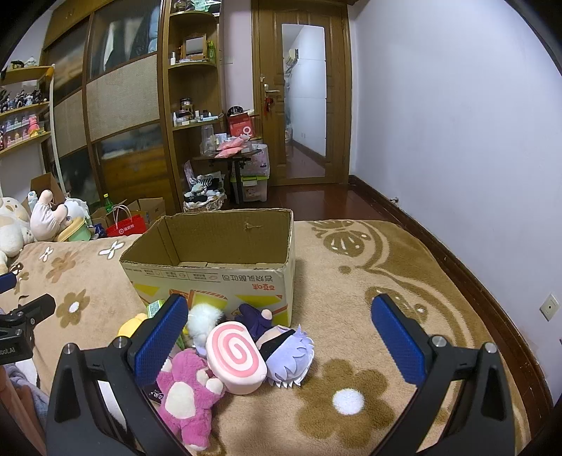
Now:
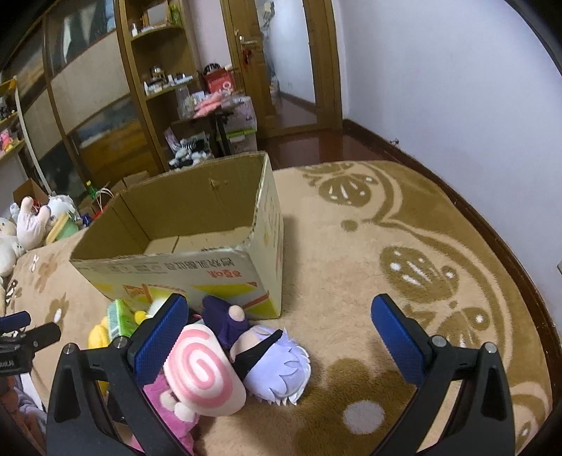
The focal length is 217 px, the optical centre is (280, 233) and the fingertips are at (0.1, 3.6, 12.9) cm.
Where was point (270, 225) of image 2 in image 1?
[292, 262]
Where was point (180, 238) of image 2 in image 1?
[208, 263]
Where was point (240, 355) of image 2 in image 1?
[265, 343]
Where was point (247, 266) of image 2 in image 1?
[280, 283]
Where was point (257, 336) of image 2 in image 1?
[279, 331]
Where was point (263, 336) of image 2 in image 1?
[284, 330]
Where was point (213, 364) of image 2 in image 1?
[246, 348]
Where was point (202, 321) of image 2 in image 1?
[237, 320]
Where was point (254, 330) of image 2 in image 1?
[276, 327]
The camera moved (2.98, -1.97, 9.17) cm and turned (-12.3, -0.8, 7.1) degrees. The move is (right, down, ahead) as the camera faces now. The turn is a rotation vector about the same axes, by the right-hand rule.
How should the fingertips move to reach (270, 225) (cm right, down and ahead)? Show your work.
In image 1: (292, 262)
Lens distortion: small
With the camera's turn undone = (292, 262) rotated by (12.3, 0.8, -7.1) degrees = (296, 213)
Shift in x = 296 - 270 = 26 px
Pixels from centre = 296 - 280 = 16 px
Depth = (focal length * move right - pixels from centre * move ahead) / shift = (217 * 2.98 - 16 * 9.17) / 26 = (646.66 - 146.72) / 26 = 499.94 / 26 = 19.2 cm
Right of the camera = (x - centre x) * depth / focal length = (270 - 280) * 19.2 / 217 = -0.9 cm
Down from the camera = (y - centre y) * depth / focal length = (225 - 233) * 19.2 / 217 = -0.7 cm
Offset = (right, down, depth) - fingertips = (-0.9, -0.7, 19.2) - (0.1, 3.6, 12.9) = (-1.0, -4.3, 6.3) cm
Would the fingertips close on that exact spot? no
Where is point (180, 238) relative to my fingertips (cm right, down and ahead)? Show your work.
In image 1: (208, 263)
Lens distortion: too large to triangulate
Depth ~ 32.3 cm
Right of the camera ~ -16.1 cm
Down from the camera ~ 0.9 cm
Offset = (right, down, depth) - fingertips = (-16.1, 0.9, 32.3) - (0.1, 3.6, 12.9) = (-16.2, -2.7, 19.4) cm
Would the fingertips close on that exact spot? no
